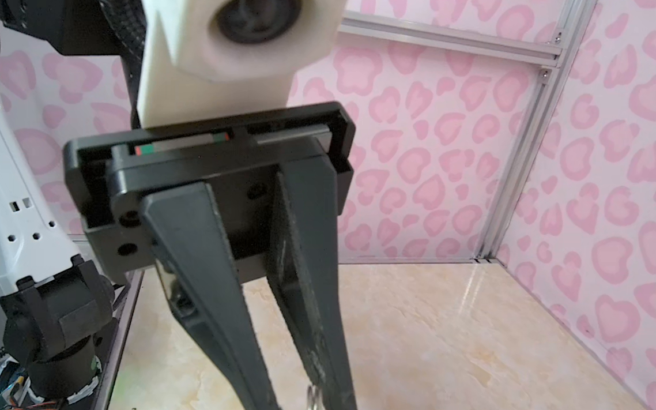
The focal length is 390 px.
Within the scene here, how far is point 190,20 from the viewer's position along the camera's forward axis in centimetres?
7.3

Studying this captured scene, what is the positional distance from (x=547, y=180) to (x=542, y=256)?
14.2 cm

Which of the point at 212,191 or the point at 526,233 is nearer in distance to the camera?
the point at 212,191

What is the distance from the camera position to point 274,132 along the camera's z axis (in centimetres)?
14.6

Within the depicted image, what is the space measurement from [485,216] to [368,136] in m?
0.339

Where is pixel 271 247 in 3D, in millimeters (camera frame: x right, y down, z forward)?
(-23, 17, 157)

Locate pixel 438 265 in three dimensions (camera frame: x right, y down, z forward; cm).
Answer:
(22.3, 11.8, 79.1)

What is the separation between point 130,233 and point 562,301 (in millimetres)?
791

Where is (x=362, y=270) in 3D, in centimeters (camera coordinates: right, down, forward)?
(6.5, 11.8, 73.2)

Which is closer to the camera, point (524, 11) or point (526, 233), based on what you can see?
point (524, 11)

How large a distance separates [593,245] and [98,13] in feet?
2.491

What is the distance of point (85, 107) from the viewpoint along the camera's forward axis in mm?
613

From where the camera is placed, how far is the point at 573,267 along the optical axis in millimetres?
704

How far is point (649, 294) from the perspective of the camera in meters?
0.583

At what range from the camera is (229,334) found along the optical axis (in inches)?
4.23

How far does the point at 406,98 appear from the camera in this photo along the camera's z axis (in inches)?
28.96

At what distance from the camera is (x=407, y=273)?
746 millimetres

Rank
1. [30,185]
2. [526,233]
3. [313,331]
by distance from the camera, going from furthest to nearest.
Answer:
[526,233], [30,185], [313,331]

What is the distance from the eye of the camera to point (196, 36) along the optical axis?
78 mm

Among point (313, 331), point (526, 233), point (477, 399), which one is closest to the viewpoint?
point (313, 331)

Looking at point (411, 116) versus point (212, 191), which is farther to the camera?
point (411, 116)

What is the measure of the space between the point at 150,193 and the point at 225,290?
0.036 m

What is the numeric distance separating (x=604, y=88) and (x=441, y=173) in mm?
298
